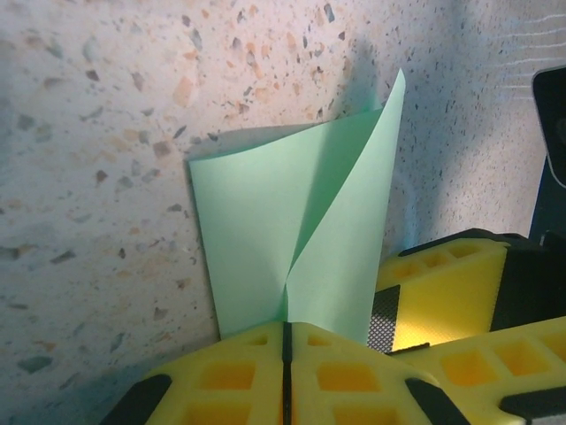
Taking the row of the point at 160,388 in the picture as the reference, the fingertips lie above it.
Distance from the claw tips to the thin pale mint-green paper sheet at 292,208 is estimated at 1.4 inches.
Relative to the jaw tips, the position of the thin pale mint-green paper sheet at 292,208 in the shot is higher.
